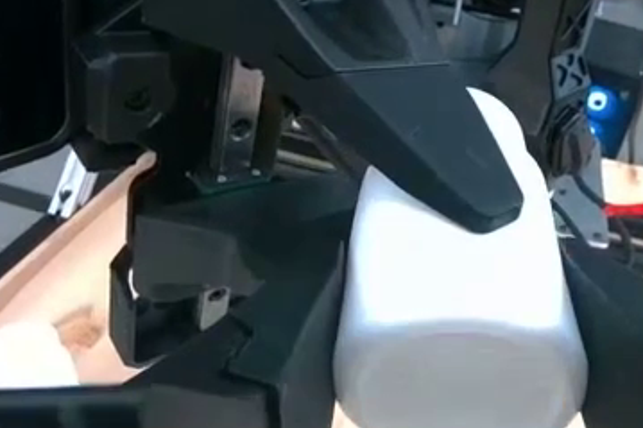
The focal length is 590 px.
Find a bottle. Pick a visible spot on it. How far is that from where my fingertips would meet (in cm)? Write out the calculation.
Where the fingertips would meet: at (459, 272), depth: about 10.9 cm
Bottle: at (457, 357), depth: about 8.0 cm
Ahead = object depth - fingertip depth = 8.0 - 10.9 = -2.9 cm
Right of the fingertips: about -0.3 cm
Down from the fingertips: about 0.7 cm
Distance = sqrt(ahead^2 + right^2 + down^2) = sqrt((-2.9)^2 + (-0.3)^2 + 0.7^2) = 3.0 cm
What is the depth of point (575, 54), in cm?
43.0
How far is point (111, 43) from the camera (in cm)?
12.5
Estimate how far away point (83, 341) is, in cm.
39.4
